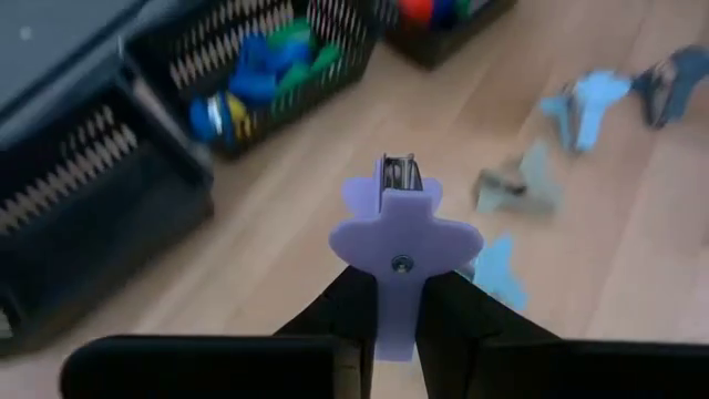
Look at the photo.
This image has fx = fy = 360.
Q: Let me know the depth of the lavender staple remover at x=401, y=249. Measure in metres. Just the number.
A: 0.083
Q: Of pixel x=597, y=144 and pixel x=561, y=307, which one is farther from the camera?
A: pixel x=597, y=144
Q: Relative to the camera, is pixel x=328, y=122 nearer than pixel x=617, y=21?
A: yes
Q: Work out how far pixel x=597, y=144 is from the lavender staple remover at x=401, y=249. Measure in metres. Just the number.
A: 0.263
Q: Guess how far pixel x=305, y=37 is from the lens. Measure in metres. Just the number.
A: 0.290
Q: 0.3 metres — is pixel x=301, y=226 closer than that to the camera?
A: yes
Q: What's the depth of pixel x=141, y=33 in this frame (metres)? Just the number.
A: 0.246
Q: Please compute the straight-line distance between pixel x=305, y=37 and pixel x=301, y=226. Measure in metres. Just the number.
A: 0.157
